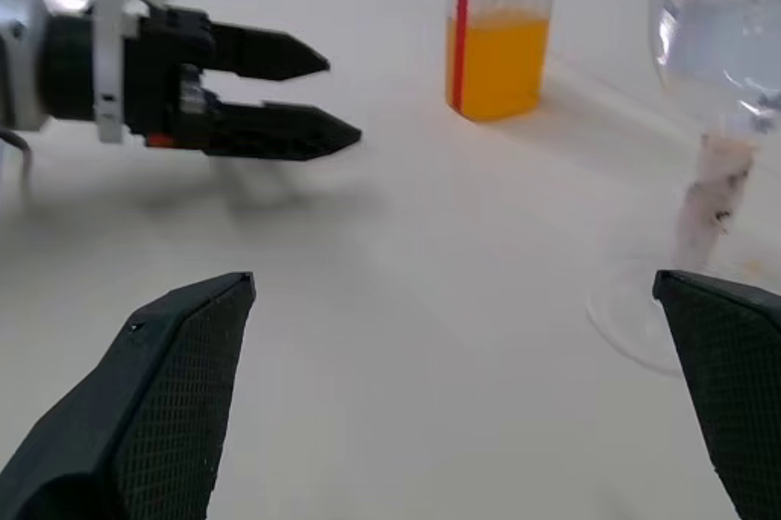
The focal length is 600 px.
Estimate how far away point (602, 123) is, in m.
0.374
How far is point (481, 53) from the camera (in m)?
0.364
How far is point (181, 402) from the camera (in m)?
0.071
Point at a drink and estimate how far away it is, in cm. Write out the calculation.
Pixel: (499, 79)
Edge pixels: (498, 11), (498, 119)
Size in pixels = 119 − 11 = 108 px
Real size ≈ 6.6 cm
Distance = focal length × real size / size in pixels = 600 × 6.6 / 108 = 36.7 cm
